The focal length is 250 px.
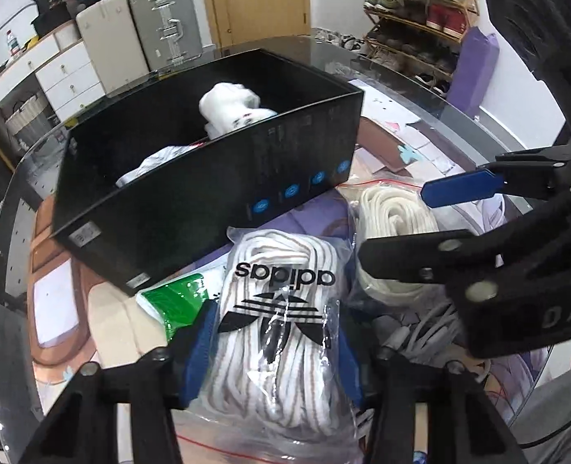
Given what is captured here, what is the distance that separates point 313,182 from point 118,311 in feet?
0.49

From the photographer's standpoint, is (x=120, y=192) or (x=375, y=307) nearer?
(x=120, y=192)

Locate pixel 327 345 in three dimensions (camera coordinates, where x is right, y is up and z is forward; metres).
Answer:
(0.017, -0.044, 0.091)

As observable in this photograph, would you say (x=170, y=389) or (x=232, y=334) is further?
(x=232, y=334)

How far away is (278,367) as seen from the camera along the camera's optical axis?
0.279 ft

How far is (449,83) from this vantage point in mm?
973

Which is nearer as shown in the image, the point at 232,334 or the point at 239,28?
the point at 232,334

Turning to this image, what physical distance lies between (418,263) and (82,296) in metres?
0.20

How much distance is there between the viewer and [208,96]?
162 mm

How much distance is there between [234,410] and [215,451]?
0.05 m

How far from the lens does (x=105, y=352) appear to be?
11.2cm

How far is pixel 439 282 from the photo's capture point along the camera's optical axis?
0.07 meters

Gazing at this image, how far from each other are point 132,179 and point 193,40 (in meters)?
1.47

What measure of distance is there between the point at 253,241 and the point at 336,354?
66mm

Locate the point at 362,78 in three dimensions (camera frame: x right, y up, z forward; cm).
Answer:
(11.0, 21.5, 29.5)

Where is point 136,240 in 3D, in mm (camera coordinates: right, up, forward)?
(-70, -4, 105)

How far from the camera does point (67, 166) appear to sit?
10.3cm

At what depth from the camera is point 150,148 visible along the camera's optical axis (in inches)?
7.14

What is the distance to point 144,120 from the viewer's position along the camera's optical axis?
0.528ft

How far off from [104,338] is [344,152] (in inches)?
7.49

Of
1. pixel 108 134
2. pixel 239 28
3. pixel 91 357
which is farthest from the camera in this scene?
pixel 239 28

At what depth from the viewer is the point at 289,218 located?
0.532ft

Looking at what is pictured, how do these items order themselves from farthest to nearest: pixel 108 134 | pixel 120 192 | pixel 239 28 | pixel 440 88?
pixel 239 28
pixel 440 88
pixel 108 134
pixel 120 192
